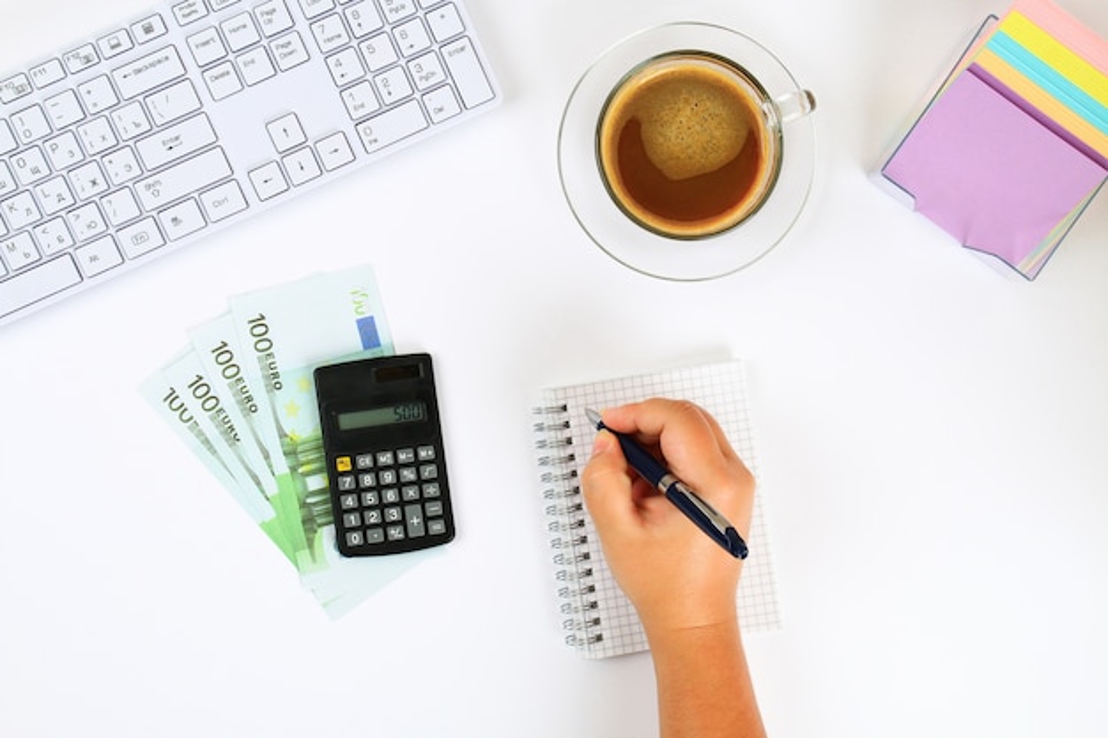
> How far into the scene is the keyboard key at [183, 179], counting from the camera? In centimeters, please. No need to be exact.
approximately 77 centimetres
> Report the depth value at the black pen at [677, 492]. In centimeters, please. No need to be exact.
approximately 73 centimetres
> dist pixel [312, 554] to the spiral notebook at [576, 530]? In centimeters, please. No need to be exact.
approximately 14 centimetres
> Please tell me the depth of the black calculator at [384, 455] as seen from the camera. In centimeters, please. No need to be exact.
approximately 80 centimetres
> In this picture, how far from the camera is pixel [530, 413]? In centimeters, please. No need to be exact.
approximately 80 centimetres
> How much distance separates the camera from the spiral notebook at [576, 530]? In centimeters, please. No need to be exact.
approximately 80 centimetres
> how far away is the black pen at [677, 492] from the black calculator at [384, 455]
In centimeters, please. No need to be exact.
approximately 16 centimetres
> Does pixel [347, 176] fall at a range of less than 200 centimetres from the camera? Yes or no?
yes
